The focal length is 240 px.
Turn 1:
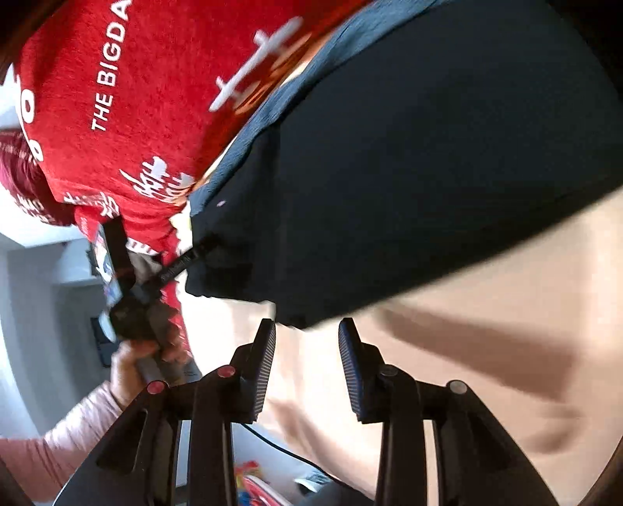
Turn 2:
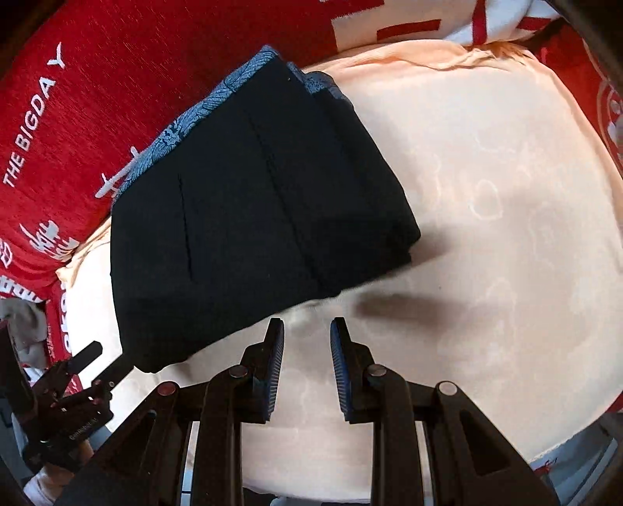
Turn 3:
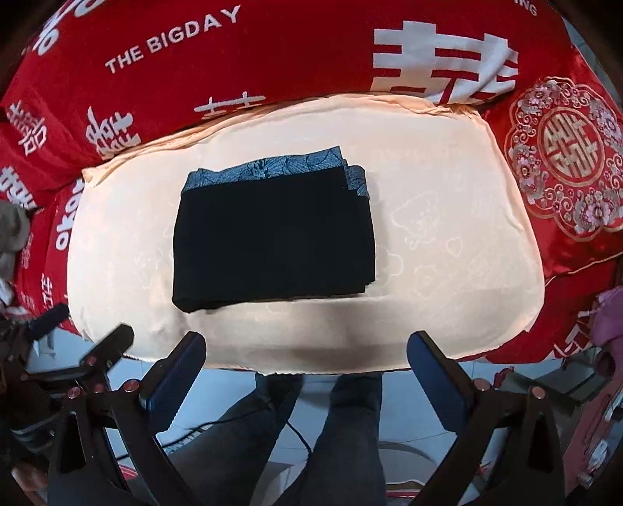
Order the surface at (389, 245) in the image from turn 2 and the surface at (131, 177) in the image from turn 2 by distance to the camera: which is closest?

The surface at (389, 245) in the image from turn 2, I think.

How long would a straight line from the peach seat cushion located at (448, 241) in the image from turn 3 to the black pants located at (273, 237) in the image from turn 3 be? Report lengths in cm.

roughly 27.6 centimetres

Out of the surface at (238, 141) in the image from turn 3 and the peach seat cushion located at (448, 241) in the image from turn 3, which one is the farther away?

The surface at (238, 141) in the image from turn 3 is more distant.

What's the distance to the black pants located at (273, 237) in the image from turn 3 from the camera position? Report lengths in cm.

Maybe 30.7 centimetres.

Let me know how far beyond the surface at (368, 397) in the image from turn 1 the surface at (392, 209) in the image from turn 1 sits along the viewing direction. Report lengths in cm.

6.1 centimetres behind.

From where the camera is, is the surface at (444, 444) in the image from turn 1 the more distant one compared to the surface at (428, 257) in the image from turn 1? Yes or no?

No

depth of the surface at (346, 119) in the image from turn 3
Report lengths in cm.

40.9 centimetres.

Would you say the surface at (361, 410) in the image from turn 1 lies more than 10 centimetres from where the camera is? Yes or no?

No

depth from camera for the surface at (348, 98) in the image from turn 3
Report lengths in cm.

40.2 centimetres or so.

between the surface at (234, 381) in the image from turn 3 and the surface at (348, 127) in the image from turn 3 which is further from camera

Looks like the surface at (234, 381) in the image from turn 3.

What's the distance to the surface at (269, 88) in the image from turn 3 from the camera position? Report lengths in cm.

That's 37.5 centimetres.

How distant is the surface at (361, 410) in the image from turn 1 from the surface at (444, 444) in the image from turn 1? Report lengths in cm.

Around 3.2 centimetres, point to point.

